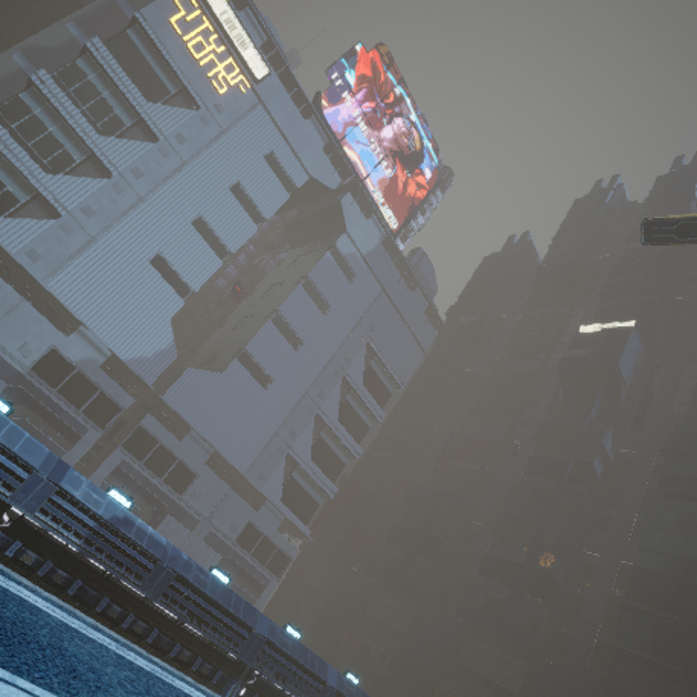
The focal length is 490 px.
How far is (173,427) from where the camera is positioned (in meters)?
45.0

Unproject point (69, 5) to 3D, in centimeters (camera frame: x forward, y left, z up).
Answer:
(5585, 3153, 3828)

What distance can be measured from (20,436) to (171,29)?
151 ft

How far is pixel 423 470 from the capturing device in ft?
212

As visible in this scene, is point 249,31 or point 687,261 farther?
point 687,261

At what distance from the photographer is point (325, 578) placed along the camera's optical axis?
58.7 m

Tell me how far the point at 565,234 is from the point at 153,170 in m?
63.9

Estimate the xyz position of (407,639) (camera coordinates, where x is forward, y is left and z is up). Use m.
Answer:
(47.03, -5.84, -29.14)

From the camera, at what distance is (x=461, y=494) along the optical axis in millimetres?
58397

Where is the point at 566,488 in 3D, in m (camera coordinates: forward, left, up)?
(48.59, -21.18, -13.92)

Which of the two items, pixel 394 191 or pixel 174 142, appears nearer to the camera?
pixel 174 142

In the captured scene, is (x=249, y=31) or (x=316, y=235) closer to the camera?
(x=249, y=31)

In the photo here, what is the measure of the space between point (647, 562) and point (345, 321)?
37913mm

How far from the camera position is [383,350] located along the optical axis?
6468 centimetres

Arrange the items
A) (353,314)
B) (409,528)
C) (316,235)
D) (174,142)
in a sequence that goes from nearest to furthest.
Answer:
(174,142) → (409,528) → (353,314) → (316,235)

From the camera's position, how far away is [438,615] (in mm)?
47858

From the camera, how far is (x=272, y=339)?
5301 centimetres

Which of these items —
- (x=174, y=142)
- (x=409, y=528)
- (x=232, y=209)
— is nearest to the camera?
(x=174, y=142)

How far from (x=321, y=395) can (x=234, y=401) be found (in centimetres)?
1156

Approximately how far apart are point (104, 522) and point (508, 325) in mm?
70858

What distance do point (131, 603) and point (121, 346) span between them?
28901 millimetres

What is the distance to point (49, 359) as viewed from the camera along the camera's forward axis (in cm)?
3844

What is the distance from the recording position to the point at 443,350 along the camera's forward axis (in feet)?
253
